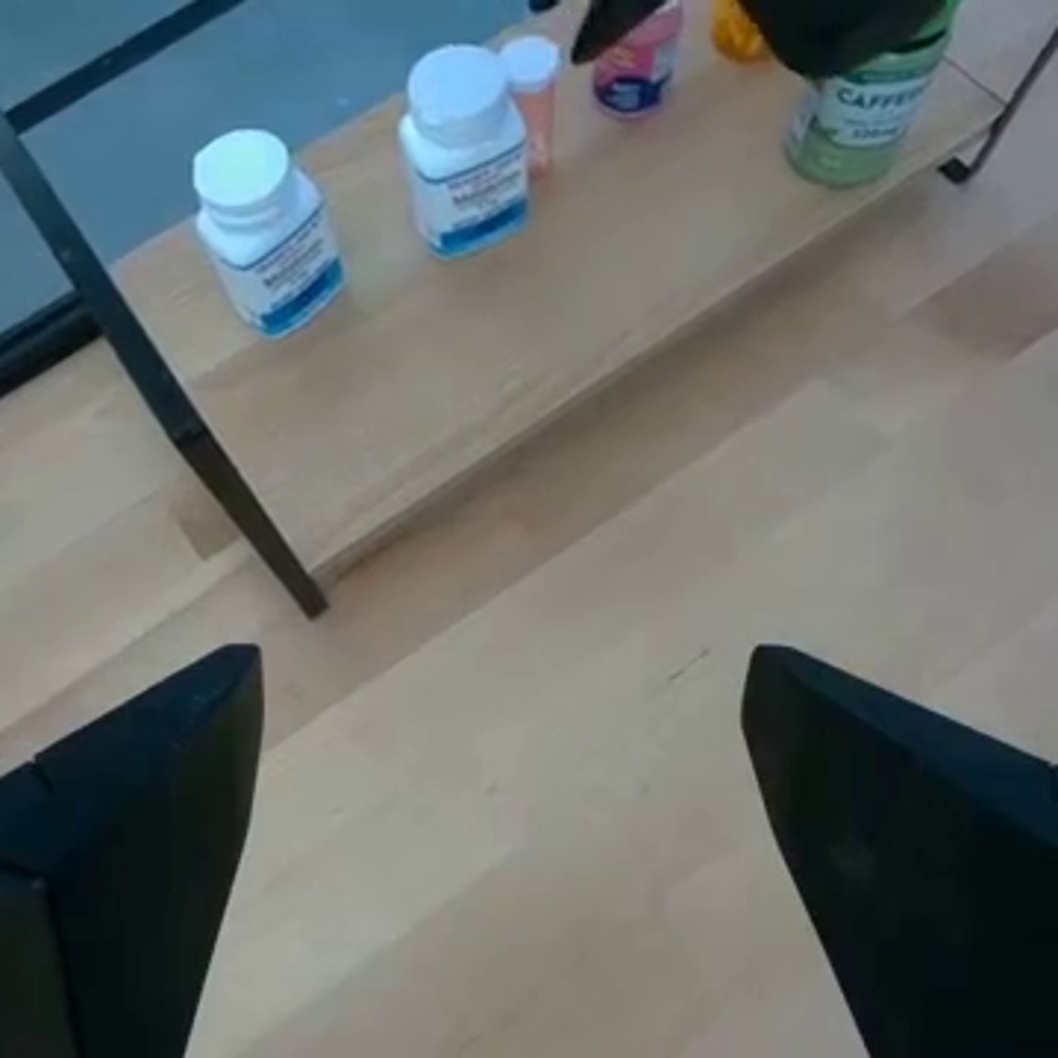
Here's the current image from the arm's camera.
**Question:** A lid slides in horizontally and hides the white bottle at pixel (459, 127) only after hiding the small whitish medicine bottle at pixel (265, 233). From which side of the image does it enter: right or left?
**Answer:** Left.

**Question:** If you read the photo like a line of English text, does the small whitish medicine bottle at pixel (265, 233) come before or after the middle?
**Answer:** Before.

